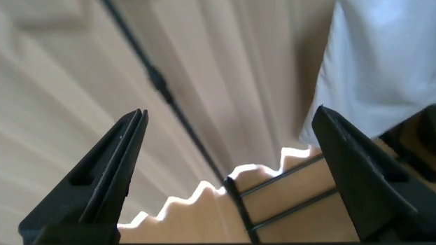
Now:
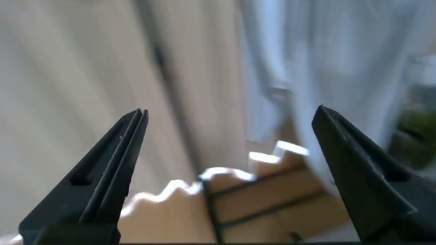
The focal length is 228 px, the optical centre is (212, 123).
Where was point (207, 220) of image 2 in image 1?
[239, 220]
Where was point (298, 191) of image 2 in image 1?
[333, 181]
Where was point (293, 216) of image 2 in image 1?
[330, 209]
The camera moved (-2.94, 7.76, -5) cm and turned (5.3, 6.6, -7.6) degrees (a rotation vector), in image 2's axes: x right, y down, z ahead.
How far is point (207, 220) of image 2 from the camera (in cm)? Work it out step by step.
Same point in image 1: (239, 220)
Lens distortion: small
Without the rotation = (239, 220) rotated by (-5.3, -6.6, 7.6) degrees = (198, 247)
Shift in y = 247 - 220 = 27 px
Pixels from centre = 247 - 123 = 124 px
Depth = (focal length * move down - pixels from centre * move ahead) / shift = (228 * 7.76 - 124 * (-5)) / 27 = (1769.28 - (-620)) / 27 = 2389.28 / 27 = 88.5 cm
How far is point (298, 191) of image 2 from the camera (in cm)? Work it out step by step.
Same point in image 1: (333, 181)
Lens distortion: small
Without the rotation = (333, 181) rotated by (-5.3, -6.6, 7.6) degrees = (295, 214)
Shift in y = 214 - 191 = 23 px
Pixels from centre = 214 - 123 = 91 px
Depth = (focal length * move down - pixels from centre * move ahead) / shift = (228 * 7.76 - 91 * (-5)) / 23 = (1769.28 - (-455)) / 23 = 2224.28 / 23 = 96.7 cm
